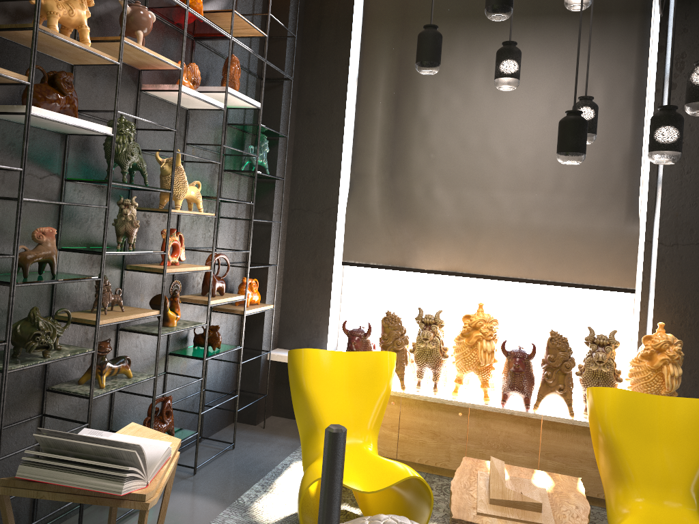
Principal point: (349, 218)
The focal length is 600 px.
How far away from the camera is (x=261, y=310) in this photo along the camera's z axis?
4.51 metres

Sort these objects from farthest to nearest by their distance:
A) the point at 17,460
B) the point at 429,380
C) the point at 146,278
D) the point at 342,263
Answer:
the point at 342,263
the point at 429,380
the point at 146,278
the point at 17,460

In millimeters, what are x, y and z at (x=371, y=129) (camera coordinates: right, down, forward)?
(174, -713, 4875)

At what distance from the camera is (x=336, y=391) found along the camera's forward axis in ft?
11.4

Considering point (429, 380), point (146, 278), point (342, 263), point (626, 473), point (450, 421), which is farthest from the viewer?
point (342, 263)

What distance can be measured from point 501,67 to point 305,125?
2.37m

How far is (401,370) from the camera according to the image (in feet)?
13.4

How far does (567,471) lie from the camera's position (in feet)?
12.3

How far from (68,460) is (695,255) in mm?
3780

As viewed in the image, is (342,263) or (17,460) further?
(342,263)

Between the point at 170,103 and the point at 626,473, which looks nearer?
the point at 626,473

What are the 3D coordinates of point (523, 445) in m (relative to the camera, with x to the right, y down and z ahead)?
(1.11, 1.44, 3.84)

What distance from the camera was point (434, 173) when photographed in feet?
15.4

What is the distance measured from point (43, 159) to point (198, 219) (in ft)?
4.56

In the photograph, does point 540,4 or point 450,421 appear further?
point 540,4

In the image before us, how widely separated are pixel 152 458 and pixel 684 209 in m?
3.53

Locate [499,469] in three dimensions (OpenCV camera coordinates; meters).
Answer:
(0.78, 1.30, 3.12)

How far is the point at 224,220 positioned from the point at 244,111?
2.78 ft

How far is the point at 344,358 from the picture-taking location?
3.56 meters

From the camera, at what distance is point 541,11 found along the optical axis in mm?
4519

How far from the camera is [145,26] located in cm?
306

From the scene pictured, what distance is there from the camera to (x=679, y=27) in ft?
13.2

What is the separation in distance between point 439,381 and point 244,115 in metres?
2.40
